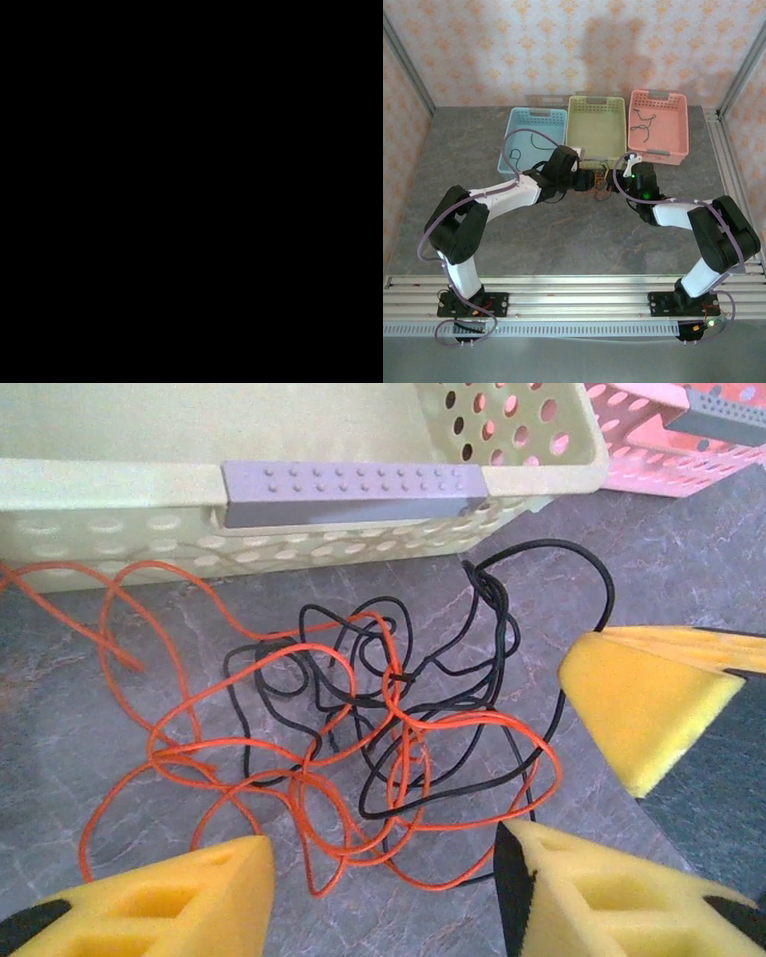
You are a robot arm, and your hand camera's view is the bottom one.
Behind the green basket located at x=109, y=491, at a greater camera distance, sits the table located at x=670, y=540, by 23 centimetres.
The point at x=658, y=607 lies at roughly 30 centimetres from the camera.
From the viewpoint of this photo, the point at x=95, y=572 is 14 centimetres away.
